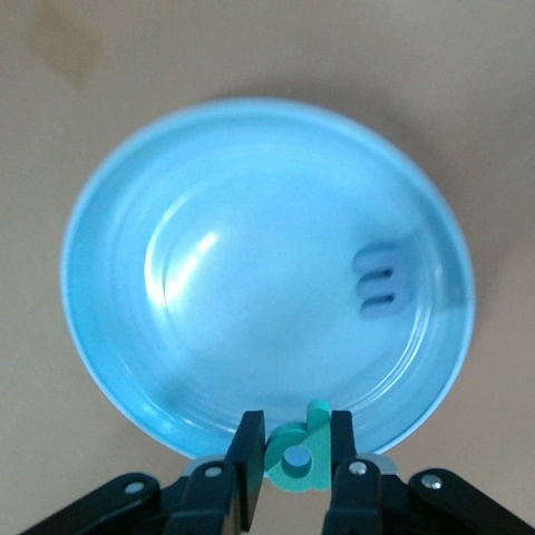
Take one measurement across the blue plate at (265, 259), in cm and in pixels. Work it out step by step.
Physical size: about 19.2 cm
Edges: (63, 281), (470, 271)
Apparent size = sqrt((470 - 63)^2 + (281 - 271)^2) = 407 px
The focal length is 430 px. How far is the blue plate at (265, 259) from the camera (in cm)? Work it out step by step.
Distance = focal length * physical size / apparent size = 430 * 19.2 / 407 = 20.3 cm
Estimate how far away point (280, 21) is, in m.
0.184
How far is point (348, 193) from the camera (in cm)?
20.3
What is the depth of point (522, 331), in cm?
23.1
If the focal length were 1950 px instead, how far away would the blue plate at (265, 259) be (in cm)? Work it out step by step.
Distance = focal length * physical size / apparent size = 1950 * 19.2 / 407 = 92.0 cm
